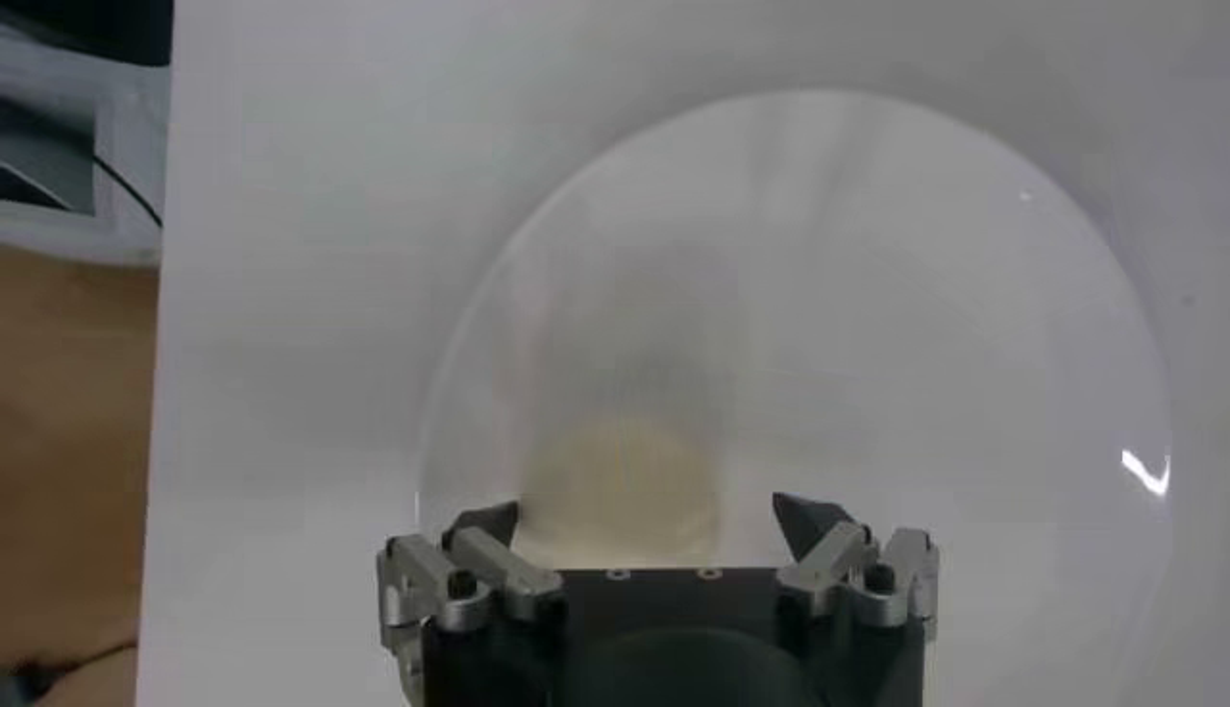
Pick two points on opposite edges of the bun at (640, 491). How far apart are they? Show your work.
Actual size ~ 7.9 cm
Opposite edges: (523, 491), (717, 491)
Size in pixels = 717 - 523 = 194 px
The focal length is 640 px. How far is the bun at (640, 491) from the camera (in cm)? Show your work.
Depth = focal length * actual size / size in pixels = 640 * 7.9 / 194 = 26.1 cm
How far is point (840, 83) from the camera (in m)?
0.26
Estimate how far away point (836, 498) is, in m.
0.27
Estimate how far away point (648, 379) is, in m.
0.26
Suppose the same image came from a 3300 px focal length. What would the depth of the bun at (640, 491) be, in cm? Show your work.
Depth = focal length * actual size / size in pixels = 3300 * 7.9 / 194 = 134.4 cm
